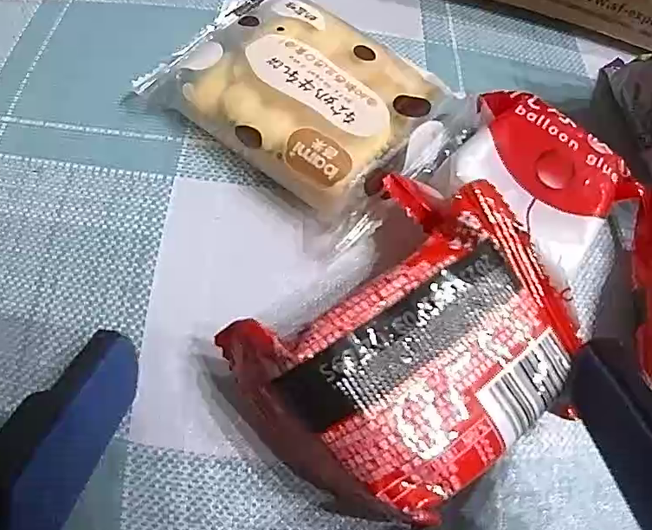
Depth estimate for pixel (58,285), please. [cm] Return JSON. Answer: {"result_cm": 14.5}
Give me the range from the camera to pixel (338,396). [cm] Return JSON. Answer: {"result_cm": 10.9}
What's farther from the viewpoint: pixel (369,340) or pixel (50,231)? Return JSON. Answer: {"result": "pixel (50,231)"}
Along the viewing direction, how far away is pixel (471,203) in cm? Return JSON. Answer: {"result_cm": 14.2}
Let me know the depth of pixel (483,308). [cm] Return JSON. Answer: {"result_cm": 12.0}
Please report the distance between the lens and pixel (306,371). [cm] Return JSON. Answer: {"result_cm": 11.1}
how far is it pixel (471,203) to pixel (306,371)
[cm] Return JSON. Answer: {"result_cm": 6.6}
